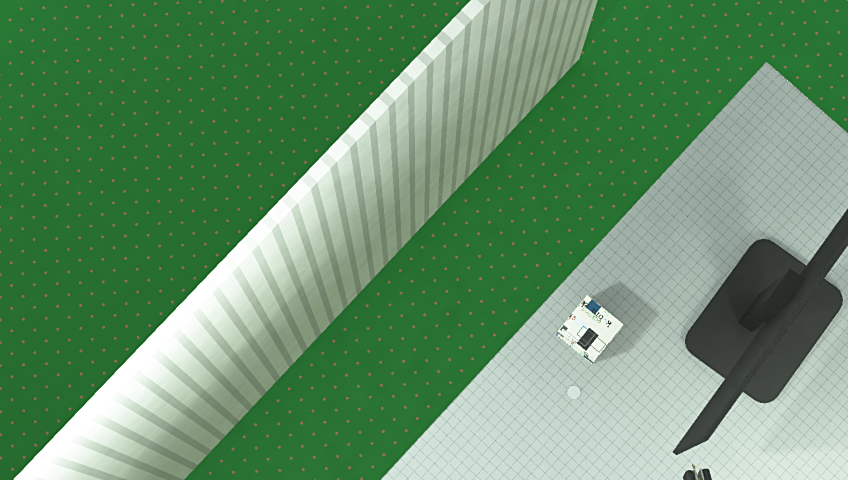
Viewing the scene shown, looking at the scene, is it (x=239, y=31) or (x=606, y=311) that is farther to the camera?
(x=239, y=31)

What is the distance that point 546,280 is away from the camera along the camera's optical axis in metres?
4.011

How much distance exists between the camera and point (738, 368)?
114.26 inches

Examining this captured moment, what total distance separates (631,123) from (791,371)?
1.046 m

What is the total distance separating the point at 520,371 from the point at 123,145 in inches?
49.27

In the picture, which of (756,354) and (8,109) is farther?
(8,109)

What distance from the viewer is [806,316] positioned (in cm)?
314.1

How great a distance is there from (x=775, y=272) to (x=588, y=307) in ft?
1.014

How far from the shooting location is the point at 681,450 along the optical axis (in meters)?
2.912

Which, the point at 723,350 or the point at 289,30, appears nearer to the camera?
the point at 723,350

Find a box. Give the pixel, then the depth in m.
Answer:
(589,329), 3.081 m

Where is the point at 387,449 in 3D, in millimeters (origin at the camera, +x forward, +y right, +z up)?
(3955, -72, -410)

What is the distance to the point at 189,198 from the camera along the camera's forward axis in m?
4.037

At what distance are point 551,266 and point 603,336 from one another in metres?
0.941

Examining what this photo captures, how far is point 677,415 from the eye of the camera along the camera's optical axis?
3.125 meters

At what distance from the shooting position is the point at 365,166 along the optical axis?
298.5cm

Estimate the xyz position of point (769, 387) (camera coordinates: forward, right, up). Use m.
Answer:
(3.123, 0.535, -0.228)

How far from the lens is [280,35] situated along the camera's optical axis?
4093 mm
